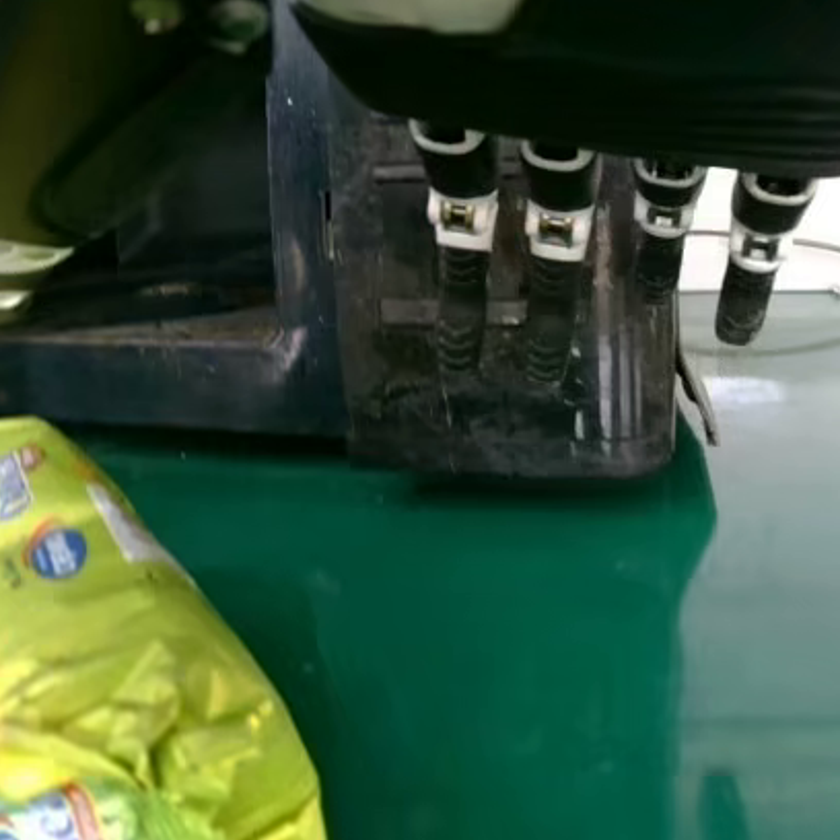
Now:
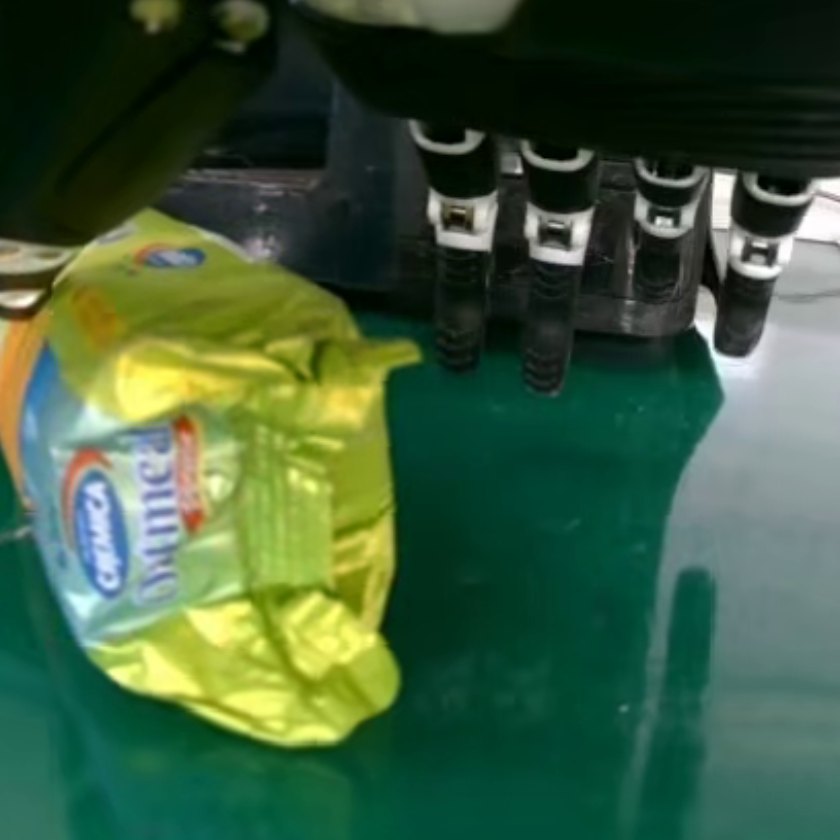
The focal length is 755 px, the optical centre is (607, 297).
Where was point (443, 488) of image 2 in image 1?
[401, 696]
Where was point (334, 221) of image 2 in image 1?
[291, 379]
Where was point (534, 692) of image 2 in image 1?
out of view
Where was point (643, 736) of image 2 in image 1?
out of view
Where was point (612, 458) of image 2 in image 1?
[578, 634]
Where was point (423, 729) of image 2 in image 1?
out of view
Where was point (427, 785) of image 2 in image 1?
out of view
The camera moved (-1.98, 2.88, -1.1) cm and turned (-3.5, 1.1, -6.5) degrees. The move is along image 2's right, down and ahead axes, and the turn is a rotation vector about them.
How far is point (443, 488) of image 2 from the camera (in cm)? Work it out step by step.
In image 1: (401, 696)
Lens distortion: too large to triangulate
Estimated depth ≈ 15.8 cm
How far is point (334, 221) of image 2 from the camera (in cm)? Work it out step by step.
In image 1: (291, 379)
Lens distortion: too large to triangulate
Estimated depth ≈ 26.8 cm
